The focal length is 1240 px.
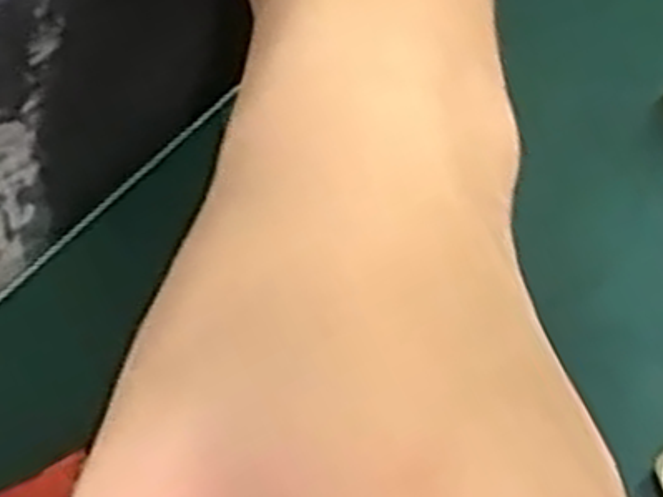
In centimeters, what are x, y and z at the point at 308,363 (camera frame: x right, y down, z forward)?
(-0.3, 1.5, 16.5)

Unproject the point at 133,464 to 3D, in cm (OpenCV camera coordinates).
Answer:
(-2.7, 3.0, 18.0)

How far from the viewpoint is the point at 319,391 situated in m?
0.16

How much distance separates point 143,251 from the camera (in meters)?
0.35

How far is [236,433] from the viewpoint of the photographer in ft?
0.54

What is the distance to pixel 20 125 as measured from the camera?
300 millimetres

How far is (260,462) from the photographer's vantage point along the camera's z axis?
0.16 metres

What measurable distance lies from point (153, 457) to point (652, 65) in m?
0.22

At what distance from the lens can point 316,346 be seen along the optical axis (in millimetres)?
167

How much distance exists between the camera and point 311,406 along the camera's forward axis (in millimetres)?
160

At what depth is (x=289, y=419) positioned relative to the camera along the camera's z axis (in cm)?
15.9

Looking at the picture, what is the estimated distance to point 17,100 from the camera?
29.2 cm

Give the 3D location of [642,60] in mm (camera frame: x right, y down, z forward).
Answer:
(88, -53, 345)
